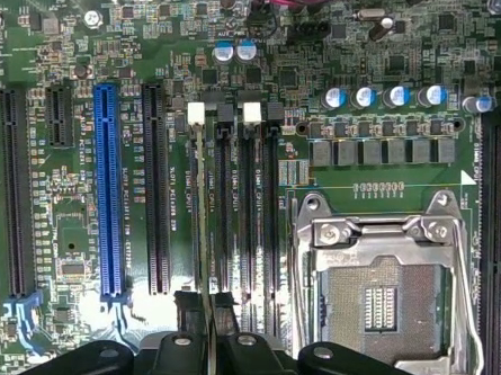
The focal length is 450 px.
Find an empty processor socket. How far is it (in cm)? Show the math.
Position in the image: (386, 302)
Edge pixels: (312, 300), (461, 281)
Size in the image = √((461 - 312)² + (300 - 281)²) = 150 px
Actual size ≈ 6.4 cm
Distance from the camera = focal length · actual size / size in the image = 450 · 6.4 / 150 = 19.2 cm
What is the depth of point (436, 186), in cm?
19.1
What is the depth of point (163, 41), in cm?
19.2
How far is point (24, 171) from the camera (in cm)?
19.6
